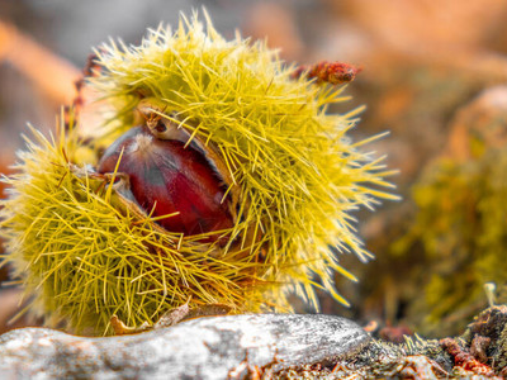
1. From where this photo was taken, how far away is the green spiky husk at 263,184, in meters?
around 0.110 meters
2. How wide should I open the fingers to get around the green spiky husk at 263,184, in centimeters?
around 6.8 centimeters
